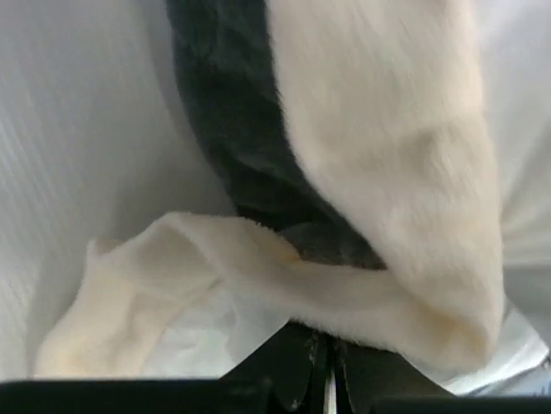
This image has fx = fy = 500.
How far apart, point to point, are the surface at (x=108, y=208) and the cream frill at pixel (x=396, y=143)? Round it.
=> Roughly 12cm
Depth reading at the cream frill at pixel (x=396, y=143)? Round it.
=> Roughly 13cm
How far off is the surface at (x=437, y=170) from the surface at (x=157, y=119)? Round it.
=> Roughly 11cm
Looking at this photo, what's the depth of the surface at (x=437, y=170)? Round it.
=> Roughly 13cm
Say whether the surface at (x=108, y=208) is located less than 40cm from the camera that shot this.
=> Yep
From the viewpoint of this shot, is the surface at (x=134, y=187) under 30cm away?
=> Yep
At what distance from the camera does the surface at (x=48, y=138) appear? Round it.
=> Roughly 18cm
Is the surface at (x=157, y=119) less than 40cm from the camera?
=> Yep
